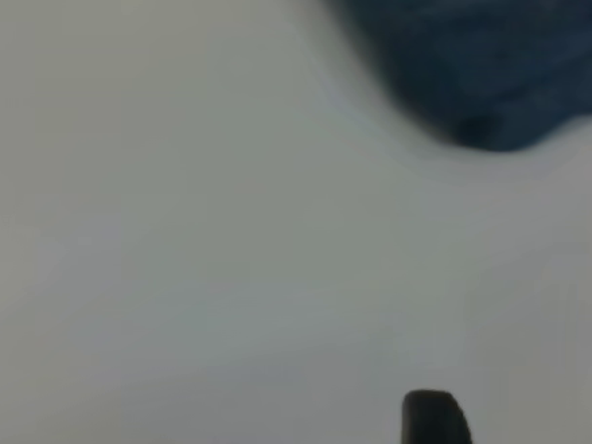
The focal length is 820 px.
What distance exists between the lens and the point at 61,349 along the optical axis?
0.462 m

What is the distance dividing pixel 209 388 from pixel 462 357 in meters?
0.143

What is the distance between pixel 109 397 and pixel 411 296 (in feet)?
0.592

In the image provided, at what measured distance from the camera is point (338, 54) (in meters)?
0.587

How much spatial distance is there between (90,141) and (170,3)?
13.5 centimetres

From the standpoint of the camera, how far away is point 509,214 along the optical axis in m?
0.514

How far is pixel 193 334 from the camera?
467 millimetres

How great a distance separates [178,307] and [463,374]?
0.548 ft

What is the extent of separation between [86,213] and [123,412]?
134 mm

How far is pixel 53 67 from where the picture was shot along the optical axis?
579mm

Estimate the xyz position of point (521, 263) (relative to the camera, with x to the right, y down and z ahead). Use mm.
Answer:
(136, 25, 495)

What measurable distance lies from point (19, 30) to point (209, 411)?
32.1cm

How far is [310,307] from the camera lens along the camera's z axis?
477 millimetres

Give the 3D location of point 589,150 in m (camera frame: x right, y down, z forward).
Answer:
(0.192, -0.047, 0.543)

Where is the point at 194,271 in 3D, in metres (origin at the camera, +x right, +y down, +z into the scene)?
(-0.061, 0.029, 0.490)

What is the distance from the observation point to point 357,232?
50.6cm

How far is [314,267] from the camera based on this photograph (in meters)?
0.492

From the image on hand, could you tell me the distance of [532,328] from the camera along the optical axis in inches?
18.54
